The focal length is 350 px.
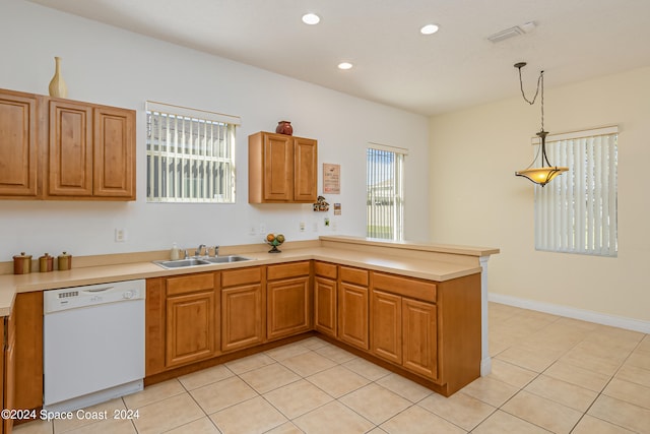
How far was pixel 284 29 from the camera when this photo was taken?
10.2 ft

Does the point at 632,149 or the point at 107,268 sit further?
the point at 632,149

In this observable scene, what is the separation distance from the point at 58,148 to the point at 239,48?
183 centimetres

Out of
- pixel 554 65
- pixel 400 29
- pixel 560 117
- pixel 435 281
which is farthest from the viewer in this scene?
pixel 560 117

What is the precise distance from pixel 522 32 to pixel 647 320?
343 centimetres

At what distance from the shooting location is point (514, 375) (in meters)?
2.91

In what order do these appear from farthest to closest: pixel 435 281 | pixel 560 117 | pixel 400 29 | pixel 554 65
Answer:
pixel 560 117 → pixel 554 65 → pixel 400 29 → pixel 435 281

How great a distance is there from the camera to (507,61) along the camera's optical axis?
147 inches

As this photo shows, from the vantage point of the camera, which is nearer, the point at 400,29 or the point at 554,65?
the point at 400,29

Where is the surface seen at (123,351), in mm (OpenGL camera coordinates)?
(-1461, -971, -2559)

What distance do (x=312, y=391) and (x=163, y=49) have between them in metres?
3.29

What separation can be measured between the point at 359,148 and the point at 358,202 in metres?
0.76

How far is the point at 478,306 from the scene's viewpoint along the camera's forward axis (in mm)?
2861

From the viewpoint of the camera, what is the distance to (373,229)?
209 inches

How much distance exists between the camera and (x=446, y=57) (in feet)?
12.0

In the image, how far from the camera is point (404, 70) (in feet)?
13.1

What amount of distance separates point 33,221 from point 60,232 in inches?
7.5

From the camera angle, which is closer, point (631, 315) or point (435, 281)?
point (435, 281)

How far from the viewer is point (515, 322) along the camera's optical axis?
4.27 m

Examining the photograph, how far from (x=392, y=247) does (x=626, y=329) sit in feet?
9.69

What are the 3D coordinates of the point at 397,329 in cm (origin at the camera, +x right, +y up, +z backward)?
(58, -90, -283)

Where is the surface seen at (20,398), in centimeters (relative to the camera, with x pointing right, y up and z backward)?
(-190, -113, -220)

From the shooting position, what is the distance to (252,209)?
3.92 meters
